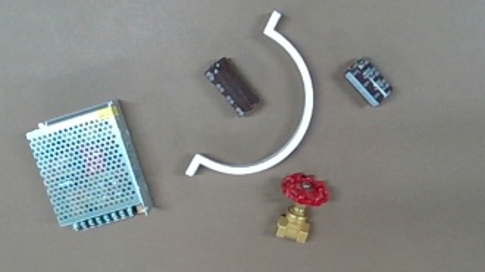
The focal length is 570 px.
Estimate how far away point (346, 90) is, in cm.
62.2
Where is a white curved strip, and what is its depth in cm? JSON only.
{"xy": [269, 162], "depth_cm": 61.5}
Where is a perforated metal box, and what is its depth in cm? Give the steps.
Position in the image: (83, 150)
Opposite edges: (71, 115), (106, 224)
Size in the image = √((106 - 71)² + (224 - 115)²) = 114 px
Real size ≈ 12.6 cm
Distance from the camera = focal length · real size / size in the image = 570 · 12.6 / 114 = 63.0 cm
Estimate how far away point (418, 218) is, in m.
0.643
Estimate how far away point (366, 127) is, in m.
0.628
